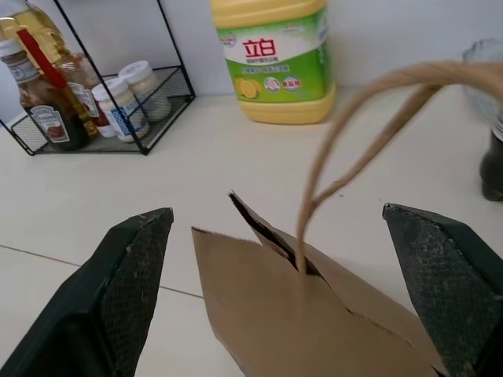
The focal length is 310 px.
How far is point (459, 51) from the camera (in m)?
0.43
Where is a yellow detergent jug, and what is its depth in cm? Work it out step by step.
Location: (275, 59)
Opposite edges: (227, 65), (329, 55)
Apparent size = sqrt((329 - 227)**2 + (65 - 55)**2) = 102 px
True size ~ 14.2 cm
Distance = focal length * true size / apparent size = 310 * 14.2 / 102 = 43.2 cm
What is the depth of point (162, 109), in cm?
57.2
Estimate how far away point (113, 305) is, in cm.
6.1
